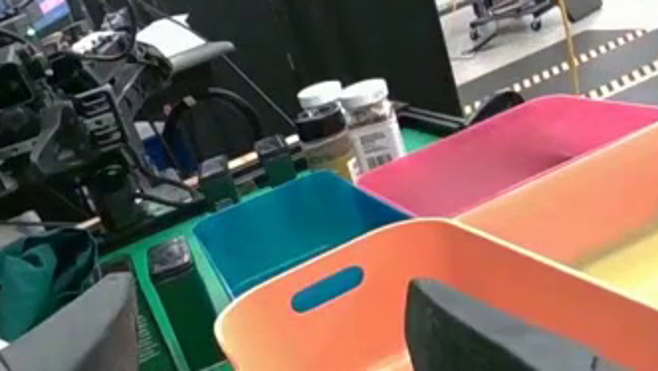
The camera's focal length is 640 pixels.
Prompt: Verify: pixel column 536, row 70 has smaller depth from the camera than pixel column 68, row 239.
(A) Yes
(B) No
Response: (B)

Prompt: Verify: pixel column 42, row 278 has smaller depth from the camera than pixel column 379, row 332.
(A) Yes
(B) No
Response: (B)

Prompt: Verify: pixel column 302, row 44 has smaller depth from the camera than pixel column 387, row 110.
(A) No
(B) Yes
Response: (A)

